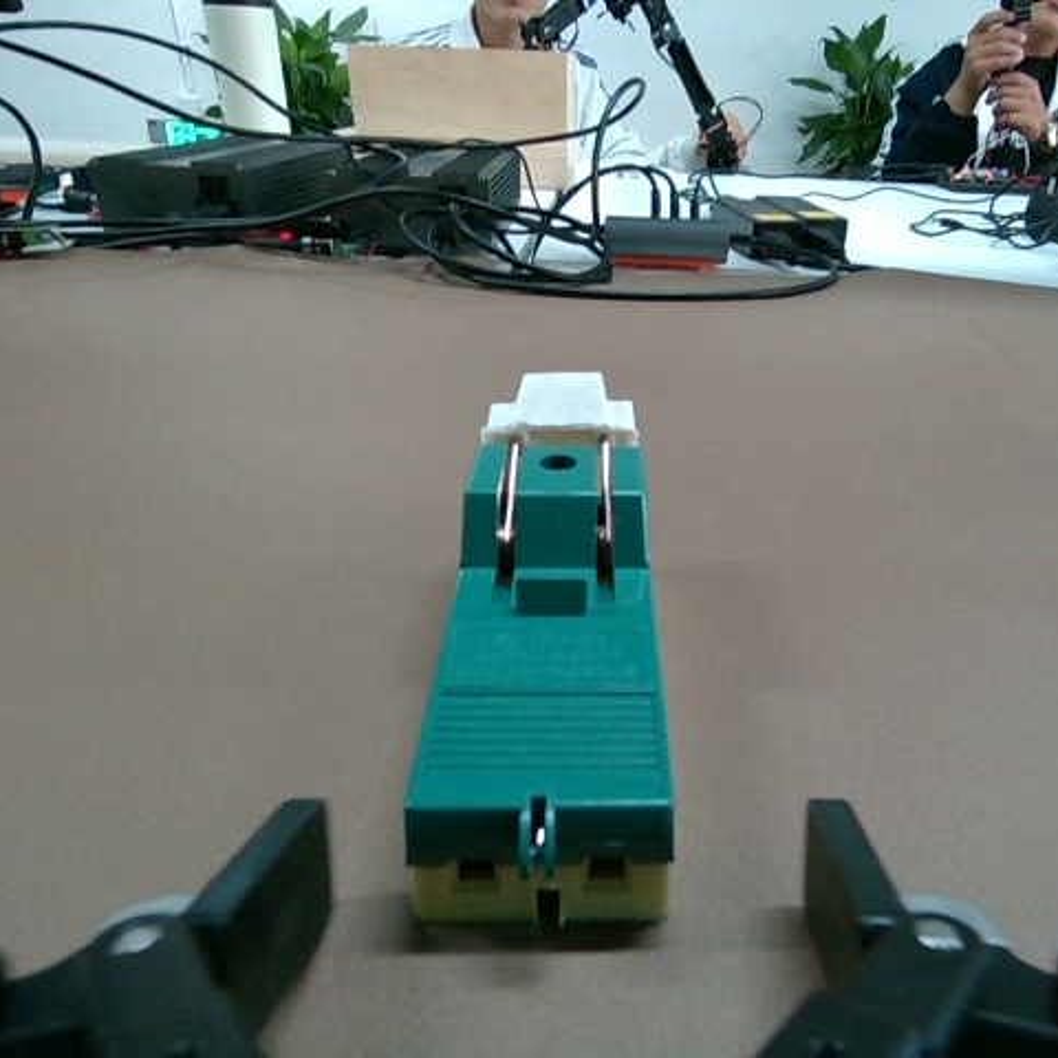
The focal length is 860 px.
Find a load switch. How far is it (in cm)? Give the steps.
Pixel: (547, 706)
Endpoints: (439, 652), (660, 652)
Size in pixels = 660 − 439 = 221 px
Real size ≈ 4.3 cm
Depth = focal length × real size ÷ size in pixels = 860 × 4.3 ÷ 221 = 16.7 cm
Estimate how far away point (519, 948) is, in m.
0.144
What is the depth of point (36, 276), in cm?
53.0
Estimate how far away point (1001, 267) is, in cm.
68.8
